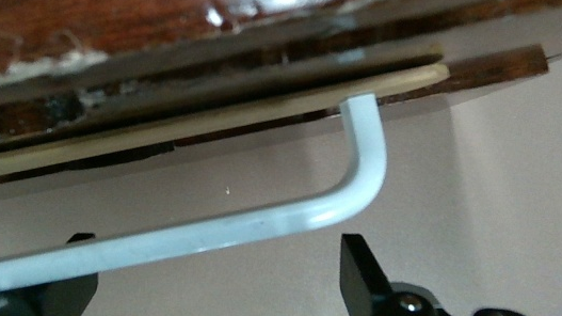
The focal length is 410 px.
lateral correction for the handle bar at pixel (222, 231) - 0.2 in to the right.
Own-frame vertical TCP shift toward the handle bar at pixel (222, 231) - Up.
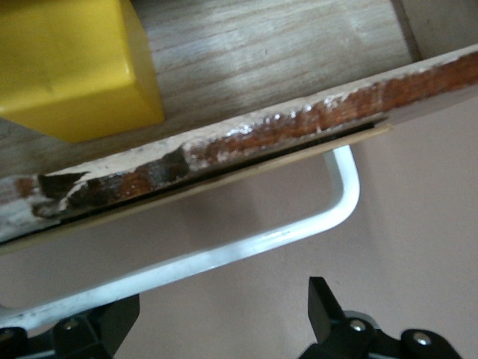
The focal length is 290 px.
lateral correction for the yellow block at pixel (71, 67) - 2.8 in to the left.
Own-frame vertical TCP shift toward the white handle at pixel (225, 255) - Up.
